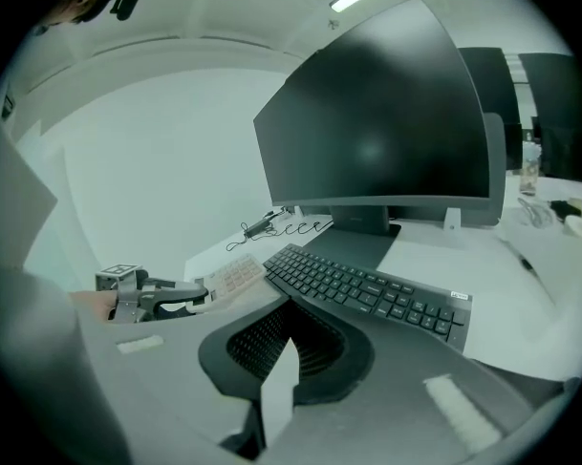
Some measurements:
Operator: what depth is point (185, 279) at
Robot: 488 millimetres
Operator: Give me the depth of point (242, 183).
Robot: 965 millimetres
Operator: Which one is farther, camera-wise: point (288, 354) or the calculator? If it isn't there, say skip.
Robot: the calculator
